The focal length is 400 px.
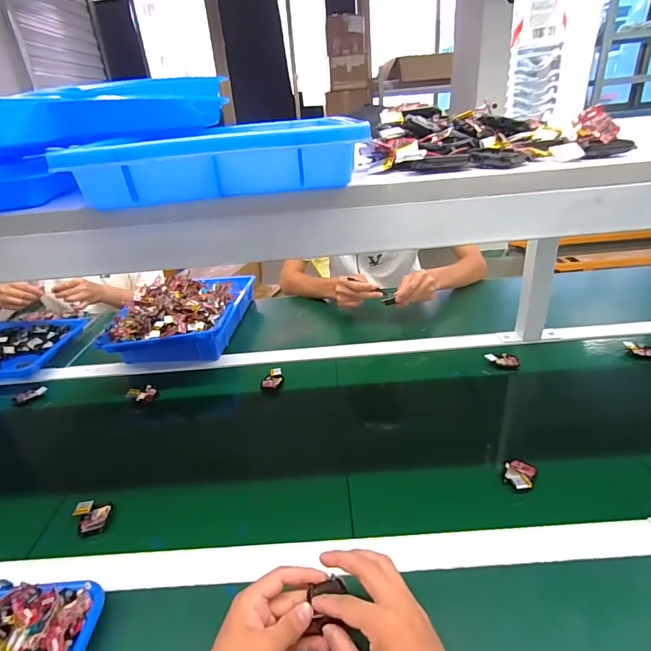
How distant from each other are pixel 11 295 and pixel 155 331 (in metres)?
0.442

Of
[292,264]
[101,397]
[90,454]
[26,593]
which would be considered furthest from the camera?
[90,454]

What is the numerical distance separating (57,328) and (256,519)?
726mm

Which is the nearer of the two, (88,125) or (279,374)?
(88,125)

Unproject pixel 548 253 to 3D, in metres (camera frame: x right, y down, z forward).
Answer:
(0.406, -0.133, 0.736)

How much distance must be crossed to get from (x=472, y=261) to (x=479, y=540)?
69.0 centimetres

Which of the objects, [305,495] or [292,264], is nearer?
[305,495]

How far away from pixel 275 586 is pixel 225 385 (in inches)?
21.23

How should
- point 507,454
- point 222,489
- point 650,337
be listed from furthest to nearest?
point 507,454, point 650,337, point 222,489

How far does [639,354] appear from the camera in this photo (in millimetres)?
760

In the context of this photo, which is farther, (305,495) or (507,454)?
(507,454)

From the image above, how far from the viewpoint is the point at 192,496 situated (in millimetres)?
539

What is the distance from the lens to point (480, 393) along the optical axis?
1154mm

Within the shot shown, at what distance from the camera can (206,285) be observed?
968mm

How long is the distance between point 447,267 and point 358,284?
0.789ft

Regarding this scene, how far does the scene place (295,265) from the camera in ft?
3.813

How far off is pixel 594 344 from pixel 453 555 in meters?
0.561

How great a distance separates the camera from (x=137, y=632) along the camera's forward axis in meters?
0.422

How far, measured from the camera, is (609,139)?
0.317m

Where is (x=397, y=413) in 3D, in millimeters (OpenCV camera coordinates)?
(215, 260, 1224)

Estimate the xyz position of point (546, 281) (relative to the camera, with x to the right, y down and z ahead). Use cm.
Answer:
(41.3, -8.5, 75.9)

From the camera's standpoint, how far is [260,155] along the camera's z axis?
0.906ft

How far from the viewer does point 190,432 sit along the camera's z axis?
2.927 ft
